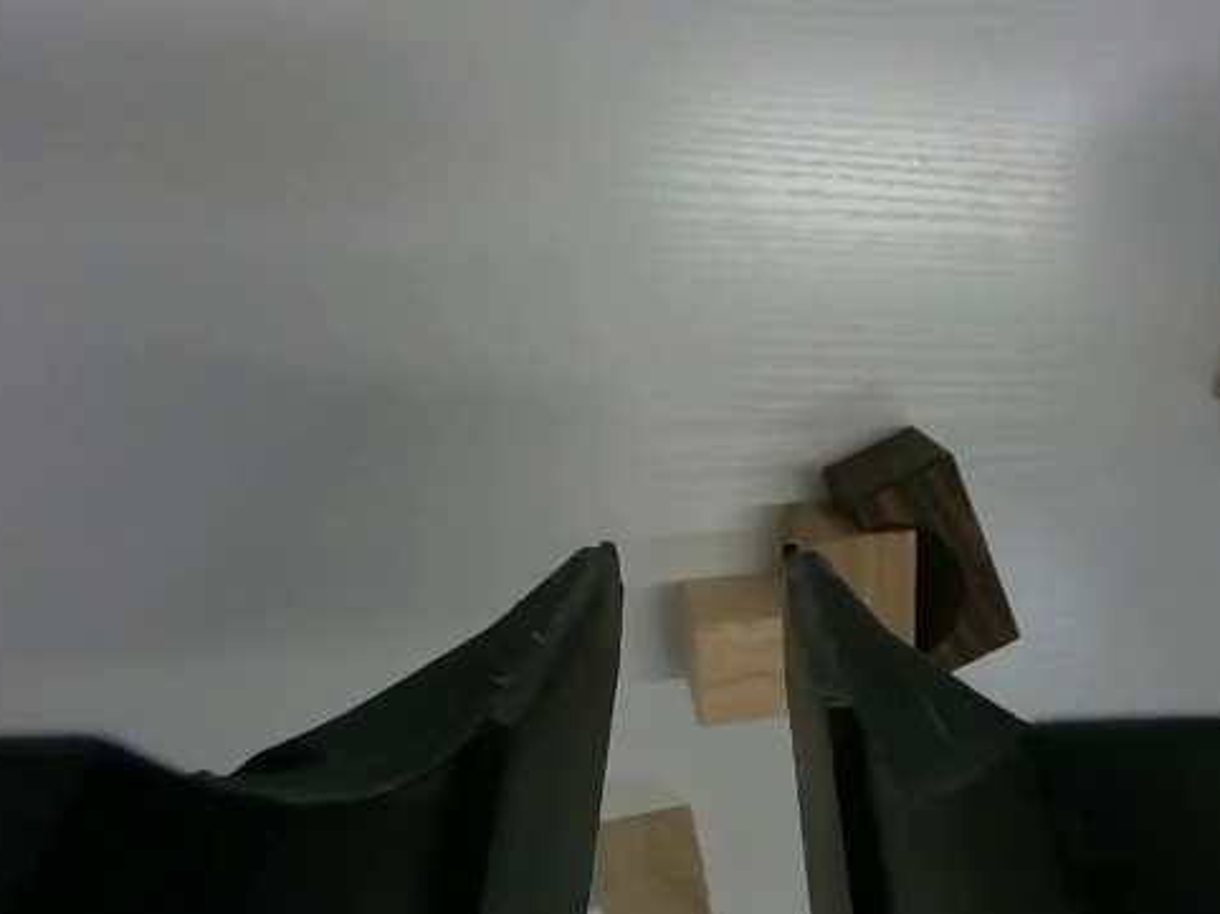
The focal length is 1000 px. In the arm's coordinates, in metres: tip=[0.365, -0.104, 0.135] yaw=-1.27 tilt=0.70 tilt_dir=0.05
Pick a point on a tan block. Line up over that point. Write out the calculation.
Tan block: pixel (649, 862)
Going straight down, the gripper lands at: (621, 430)
Offset right in the image ≈ 0.003 m
Offset up in the image ≈ -0.121 m
Image right, in the arm's axes = (cos(yaw), sin(yaw)) = (cos(-1.27), sin(-1.27)) = (0.296, -0.955)
Image up, in the arm's axes = (-sin(yaw), cos(yaw)) = (0.955, 0.296)
Move = offset right · image right + offset up · image up = 0.003 · (0.296, -0.955) + (-0.121) · (0.955, 0.296) = (-0.115, -0.039) m
Goal = tip + move = (0.365, -0.104) + (-0.115, -0.039) = (0.250, -0.143) m
Length of the move = √((-0.115)² + (-0.039)²) = 0.121 m
Lined up before moving (within 0.02 m)? 0.121 ≥ 0.02, so no
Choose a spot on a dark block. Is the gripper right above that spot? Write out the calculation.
Dark block: pixel (902, 482)
Going straight down, the gripper lands at: (621, 430)
Offset right in the image ≈ 0.070 m
Offset up in the image ≈ -0.012 m
Image right, in the arm's axes = (cos(yaw), sin(yaw)) = (cos(-1.27), sin(-1.27)) = (0.296, -0.955)
Image up, in the arm's axes = (-sin(yaw), cos(yaw)) = (0.955, 0.296)
Move = offset right · image right + offset up · image up = 0.070 · (0.296, -0.955) + (-0.012) · (0.955, 0.296) = (0.009, -0.070) m
Goal = tip + move = (0.365, -0.104) + (0.009, -0.070) = (0.374, -0.174) m
Length of the move = √(0.009² + (-0.070)²) = 0.071 m
Lined up (within 0.02 m)? 0.071 ≥ 0.02, so no
